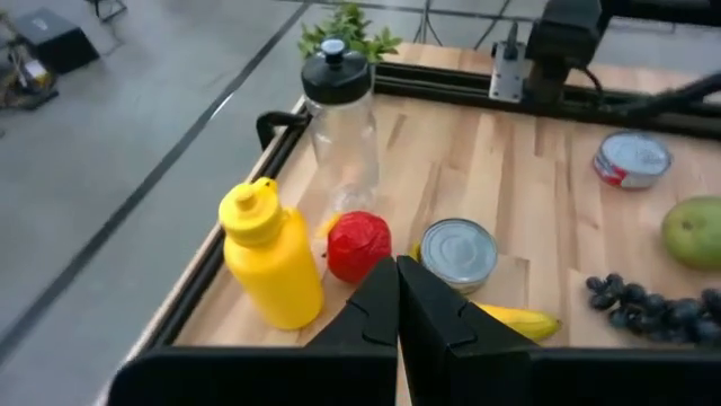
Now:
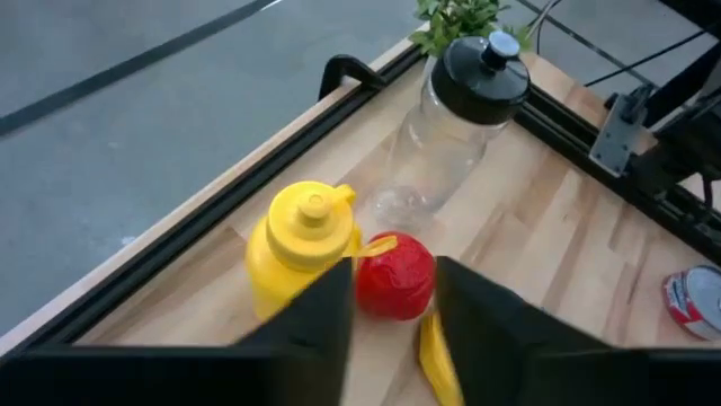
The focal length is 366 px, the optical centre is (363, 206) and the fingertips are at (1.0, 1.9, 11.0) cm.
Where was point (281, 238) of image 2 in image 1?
[231, 224]
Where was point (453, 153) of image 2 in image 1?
[353, 133]
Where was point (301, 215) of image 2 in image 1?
[237, 203]
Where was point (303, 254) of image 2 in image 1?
[249, 228]
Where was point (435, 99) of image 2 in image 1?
[315, 104]
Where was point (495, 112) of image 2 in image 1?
[356, 89]
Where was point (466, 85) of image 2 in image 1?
[326, 82]
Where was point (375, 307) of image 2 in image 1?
[350, 271]
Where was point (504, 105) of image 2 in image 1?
[359, 82]
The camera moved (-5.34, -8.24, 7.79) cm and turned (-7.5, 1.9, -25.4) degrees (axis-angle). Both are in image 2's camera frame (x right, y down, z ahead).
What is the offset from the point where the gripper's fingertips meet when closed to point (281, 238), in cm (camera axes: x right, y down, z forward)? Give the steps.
In image 1: (231, 224)
Lens distortion: small
Without the rotation = (231, 224) rotated by (7.5, -1.9, 25.4) degrees = (232, 115)
Disparity in y = 115 - 238 = -123 px
Pixels from centre = 115 - 206 = -91 px
Depth = (focal length * move down - pixels from centre * move ahead) / disparity = (366 * (-8.24) - (-91) * 7.79) / (-123) = (-3015.84 - (-708.89)) / (-123) = -2306.95 / (-123) = 18.8 cm
Right of the camera = (x - centre x) * depth / focal length = (281 - 363) * 18.8 / 366 = -4.2 cm
Down from the camera = (y - centre y) * depth / focal length = (238 - 206) * 18.8 / 366 = 1.6 cm
Offset = (right, down, depth) - fingertips = (-4.2, 1.6, 18.8) - (1.0, 1.9, 11.0) = (-5.2, -0.3, 7.8) cm
Between the fingers? no
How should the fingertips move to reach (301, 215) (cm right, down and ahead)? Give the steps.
In image 1: (237, 203)
Lens distortion: small
Without the rotation = (237, 203) rotated by (7.5, -1.9, 25.4) degrees = (246, 98)
Disparity in y = 98 - 215 = -117 px
Pixels from centre = 98 - 206 = -108 px
Depth = (focal length * move down - pixels from centre * move ahead) / disparity = (366 * (-8.24) - (-108) * 7.79) / (-117) = (-3015.84 - (-841.32)) / (-117) = -2174.52 / (-117) = 18.6 cm
Right of the camera = (x - centre x) * depth / focal length = (301 - 363) * 18.6 / 366 = -3.2 cm
Down from the camera = (y - centre y) * depth / focal length = (215 - 206) * 18.6 / 366 = 0.5 cm
Offset = (right, down, depth) - fingertips = (-3.2, 0.5, 18.6) - (1.0, 1.9, 11.0) = (-4.2, -1.4, 7.6) cm
Between the fingers? no
